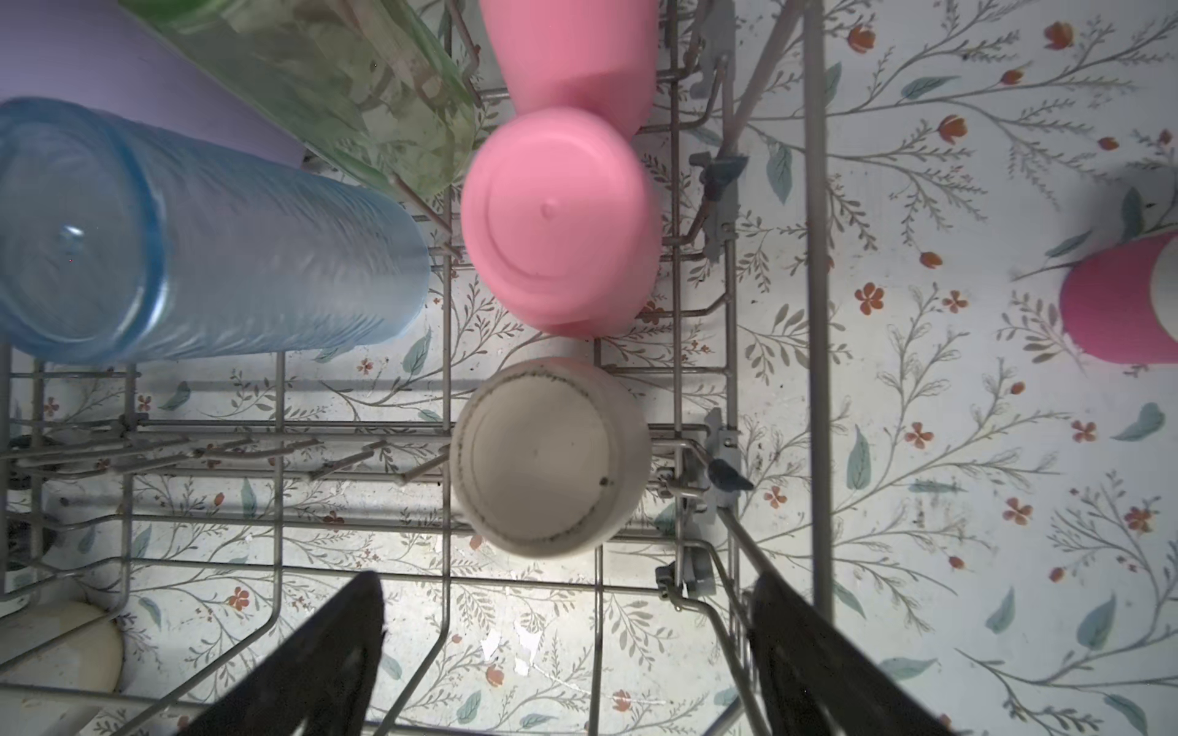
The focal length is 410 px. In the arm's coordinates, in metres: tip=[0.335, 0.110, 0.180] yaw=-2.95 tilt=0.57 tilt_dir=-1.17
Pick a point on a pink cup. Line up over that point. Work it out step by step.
Pink cup: at (562, 228)
Spot straight below the gripper: (573, 559)
Gap right in the image: about -0.003 m
Gap up in the image: about 0.089 m
Image right, in the arm's axes = (cos(yaw), sin(yaw)) = (cos(-2.95), sin(-2.95)) = (-0.982, -0.190)
Image up, in the arm's axes = (-sin(yaw), cos(yaw)) = (0.190, -0.982)
Move = gap right * image right + gap up * image up = -0.003 * (-0.982, -0.190) + 0.089 * (0.190, -0.982) = (0.020, -0.087) m
New position = tip + move = (0.335, 0.110) + (0.020, -0.087) = (0.355, 0.023) m
Distance to move = sqrt(0.020^2 + (-0.087)^2) = 0.089 m
Lined up before the move (within 0.02 m)? 0.089 >= 0.02, so no
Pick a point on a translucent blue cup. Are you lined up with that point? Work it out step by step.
Translucent blue cup: at (178, 249)
Spot straight below the gripper: (573, 559)
Gap right in the image: about -0.106 m
Gap up in the image: about 0.080 m
Image right, in the arm's axes = (cos(yaw), sin(yaw)) = (cos(-2.95), sin(-2.95)) = (-0.982, -0.190)
Image up, in the arm's axes = (-sin(yaw), cos(yaw)) = (0.190, -0.982)
Move = gap right * image right + gap up * image up = -0.106 * (-0.982, -0.190) + 0.080 * (0.190, -0.982) = (0.119, -0.058) m
New position = tip + move = (0.335, 0.110) + (0.119, -0.058) = (0.454, 0.052) m
Distance to move = sqrt(0.119^2 + (-0.058)^2) = 0.132 m
Lined up (within 0.02 m)? 0.132 >= 0.02, so no
